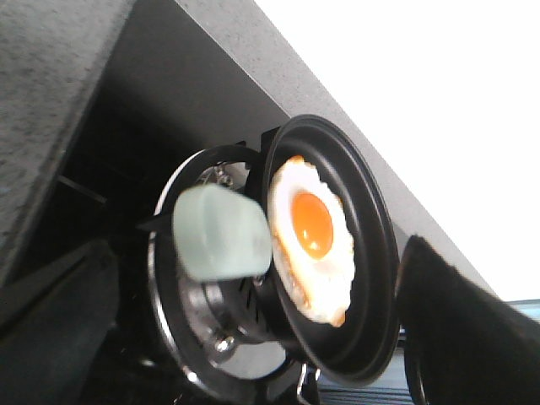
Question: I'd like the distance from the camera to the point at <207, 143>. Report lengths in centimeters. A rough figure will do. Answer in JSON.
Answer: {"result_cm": 32}

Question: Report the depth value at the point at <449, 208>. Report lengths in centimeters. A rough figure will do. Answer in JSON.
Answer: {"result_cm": 75}

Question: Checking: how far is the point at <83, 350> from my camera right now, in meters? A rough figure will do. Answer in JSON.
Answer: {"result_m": 0.08}

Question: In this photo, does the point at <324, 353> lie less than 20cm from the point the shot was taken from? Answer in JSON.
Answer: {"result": false}

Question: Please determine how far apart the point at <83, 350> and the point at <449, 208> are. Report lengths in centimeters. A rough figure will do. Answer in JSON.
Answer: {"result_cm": 75}

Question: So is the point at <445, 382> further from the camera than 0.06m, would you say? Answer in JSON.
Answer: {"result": true}

